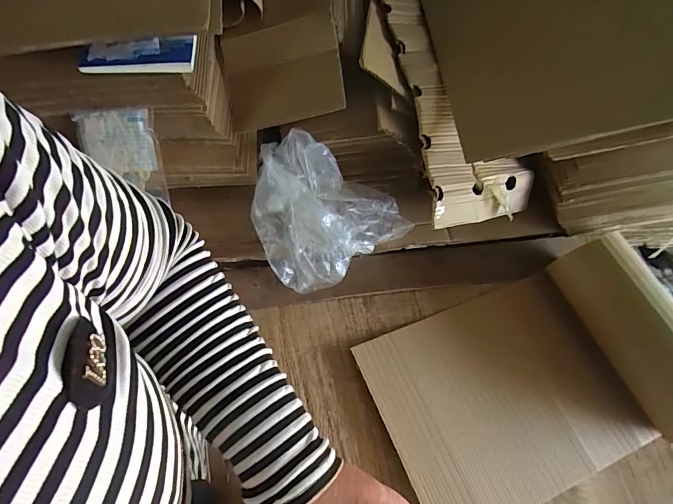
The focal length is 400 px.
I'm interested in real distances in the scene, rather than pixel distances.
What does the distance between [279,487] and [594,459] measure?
0.680 meters

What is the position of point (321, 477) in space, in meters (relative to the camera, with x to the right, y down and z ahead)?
(-0.011, 0.161, 0.284)

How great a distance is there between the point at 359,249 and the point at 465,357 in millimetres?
289

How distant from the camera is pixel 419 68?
2.319 feet

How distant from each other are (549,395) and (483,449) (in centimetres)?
17.7

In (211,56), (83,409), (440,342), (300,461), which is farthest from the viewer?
(440,342)

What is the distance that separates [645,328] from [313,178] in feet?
2.049

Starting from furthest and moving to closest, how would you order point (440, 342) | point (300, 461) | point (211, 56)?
point (440, 342) → point (211, 56) → point (300, 461)

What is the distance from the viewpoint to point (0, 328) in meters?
0.152

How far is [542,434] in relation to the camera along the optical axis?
72.0 centimetres

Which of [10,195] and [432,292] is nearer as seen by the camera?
[10,195]

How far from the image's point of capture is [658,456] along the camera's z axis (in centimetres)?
73.6

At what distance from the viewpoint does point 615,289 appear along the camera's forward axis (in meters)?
0.741

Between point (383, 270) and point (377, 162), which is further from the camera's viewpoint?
point (383, 270)

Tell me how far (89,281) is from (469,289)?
2.343 ft

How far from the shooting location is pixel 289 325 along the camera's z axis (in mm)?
733

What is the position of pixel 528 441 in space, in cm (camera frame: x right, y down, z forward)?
(32.9, 32.6, 70.9)

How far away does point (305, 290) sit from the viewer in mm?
756

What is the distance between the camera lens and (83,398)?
0.567 ft

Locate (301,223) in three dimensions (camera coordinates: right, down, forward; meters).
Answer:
(-0.064, -0.052, 0.726)

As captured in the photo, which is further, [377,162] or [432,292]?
[432,292]

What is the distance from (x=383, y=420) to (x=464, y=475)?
0.153 meters

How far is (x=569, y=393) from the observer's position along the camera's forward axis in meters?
0.772
